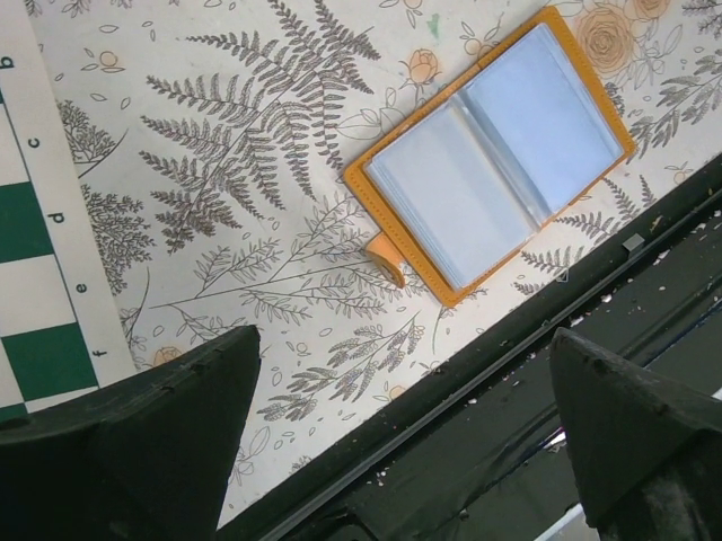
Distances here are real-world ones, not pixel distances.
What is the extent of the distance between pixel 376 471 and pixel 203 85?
24.7 centimetres

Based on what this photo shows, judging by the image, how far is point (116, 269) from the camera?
0.268 metres

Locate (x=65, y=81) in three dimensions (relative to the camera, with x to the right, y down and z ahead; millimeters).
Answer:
(-143, -92, 250)

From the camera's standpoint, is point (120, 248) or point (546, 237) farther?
point (546, 237)

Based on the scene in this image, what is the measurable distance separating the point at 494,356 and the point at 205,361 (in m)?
0.233

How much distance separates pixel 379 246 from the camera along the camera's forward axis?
11.09 inches

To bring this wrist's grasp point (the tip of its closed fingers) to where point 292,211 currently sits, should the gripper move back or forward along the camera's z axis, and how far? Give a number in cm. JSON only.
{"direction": "forward", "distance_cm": 12.6}

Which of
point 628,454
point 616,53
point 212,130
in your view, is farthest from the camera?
point 616,53

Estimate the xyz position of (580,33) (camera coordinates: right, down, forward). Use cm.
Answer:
(13.1, -14.2, 27.8)

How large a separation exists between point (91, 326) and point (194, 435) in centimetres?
19.6

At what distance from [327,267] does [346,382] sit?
7.2cm

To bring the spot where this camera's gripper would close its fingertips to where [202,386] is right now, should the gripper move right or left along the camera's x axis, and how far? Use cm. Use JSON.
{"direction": "left", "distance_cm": 4.7}

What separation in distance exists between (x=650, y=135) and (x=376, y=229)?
0.189 meters

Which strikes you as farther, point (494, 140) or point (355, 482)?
point (355, 482)

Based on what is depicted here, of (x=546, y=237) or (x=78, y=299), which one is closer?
(x=78, y=299)

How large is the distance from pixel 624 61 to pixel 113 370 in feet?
1.147

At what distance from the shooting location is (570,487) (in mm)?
327

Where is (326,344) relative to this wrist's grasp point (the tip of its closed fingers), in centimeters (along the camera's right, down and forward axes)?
(-3.2, 2.3, 14.2)

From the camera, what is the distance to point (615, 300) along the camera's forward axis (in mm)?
312

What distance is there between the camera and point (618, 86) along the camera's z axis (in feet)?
0.942

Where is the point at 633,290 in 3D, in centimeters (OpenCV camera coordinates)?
(18.5, 1.3, 31.3)

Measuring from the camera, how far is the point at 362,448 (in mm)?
307

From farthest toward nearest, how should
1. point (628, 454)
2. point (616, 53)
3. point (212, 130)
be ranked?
point (616, 53) → point (212, 130) → point (628, 454)

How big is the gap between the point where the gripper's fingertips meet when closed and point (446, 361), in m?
0.164

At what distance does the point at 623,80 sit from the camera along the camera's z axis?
0.941 feet

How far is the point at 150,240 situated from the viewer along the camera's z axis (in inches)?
10.55

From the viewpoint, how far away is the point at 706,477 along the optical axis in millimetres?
65
